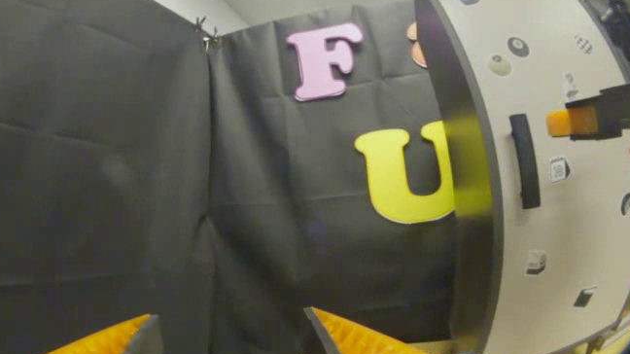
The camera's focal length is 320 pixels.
The surface at [173, 116] is it farther from camera than the surface at [127, 127]? Answer: yes
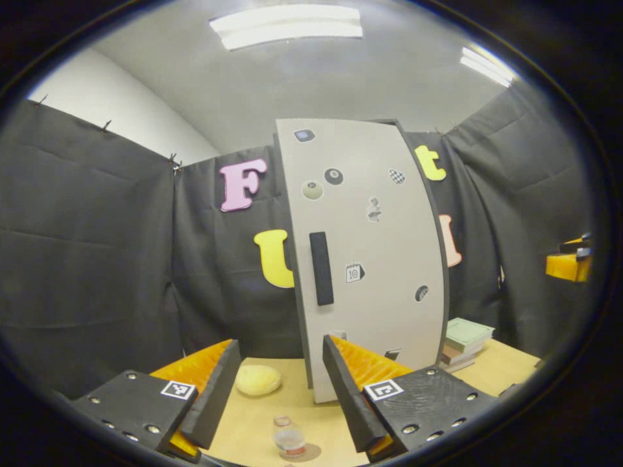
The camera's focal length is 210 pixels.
The surface at [254, 232] is it farther from camera than the surface at [391, 339]? Answer: yes
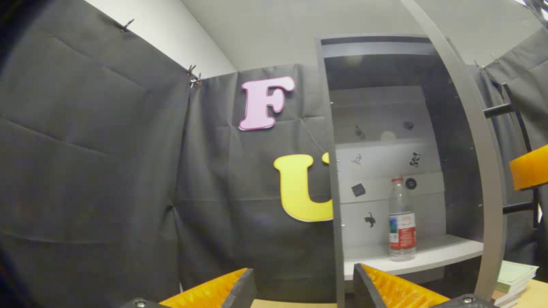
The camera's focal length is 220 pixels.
The surface at [286, 146] is it farther from camera than the surface at [376, 170]? Answer: yes
